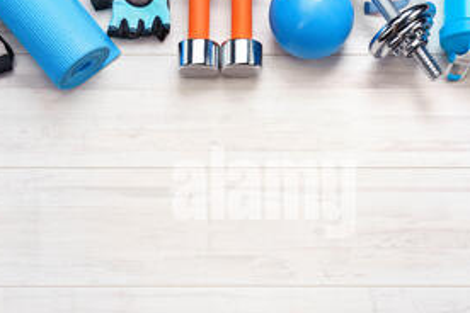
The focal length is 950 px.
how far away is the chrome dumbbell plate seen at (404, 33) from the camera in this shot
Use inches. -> 62.2 inches
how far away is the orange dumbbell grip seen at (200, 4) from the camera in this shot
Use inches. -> 64.4 inches
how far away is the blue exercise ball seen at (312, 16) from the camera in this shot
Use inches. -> 61.5 inches
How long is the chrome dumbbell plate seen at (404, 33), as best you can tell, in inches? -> 4.7 inches
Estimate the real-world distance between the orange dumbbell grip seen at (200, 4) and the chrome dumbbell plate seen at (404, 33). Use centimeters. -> 35.4 centimeters
